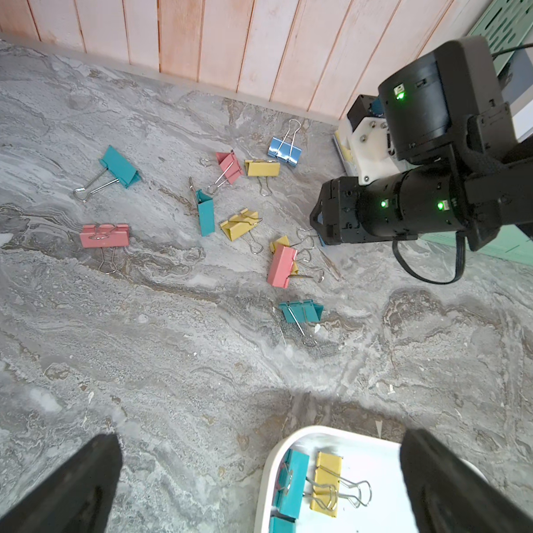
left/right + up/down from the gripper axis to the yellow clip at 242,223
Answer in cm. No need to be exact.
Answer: Left 2 cm and down 4 cm
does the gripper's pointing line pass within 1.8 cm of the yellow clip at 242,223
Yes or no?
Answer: No
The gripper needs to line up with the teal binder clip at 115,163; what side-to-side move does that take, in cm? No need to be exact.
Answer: Left 19 cm
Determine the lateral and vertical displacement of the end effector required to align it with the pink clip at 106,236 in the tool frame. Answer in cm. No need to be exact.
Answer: Left 18 cm and down 3 cm
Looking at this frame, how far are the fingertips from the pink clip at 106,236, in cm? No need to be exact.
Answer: 32 cm
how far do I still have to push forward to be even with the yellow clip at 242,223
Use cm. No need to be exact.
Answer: 33 cm
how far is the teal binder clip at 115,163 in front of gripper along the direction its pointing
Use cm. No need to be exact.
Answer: 35 cm
